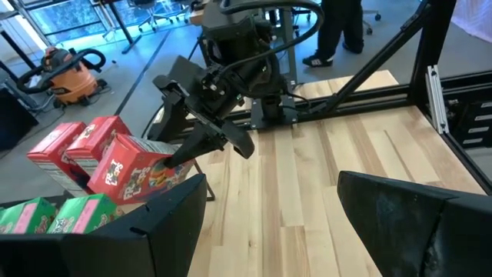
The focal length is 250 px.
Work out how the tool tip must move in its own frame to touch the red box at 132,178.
left 14.6 cm, down 8.4 cm and forward 16.0 cm
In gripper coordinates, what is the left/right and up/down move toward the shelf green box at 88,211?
left 16.5 cm and down 9.0 cm
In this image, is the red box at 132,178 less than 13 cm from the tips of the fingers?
no
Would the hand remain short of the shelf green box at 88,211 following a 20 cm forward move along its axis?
no
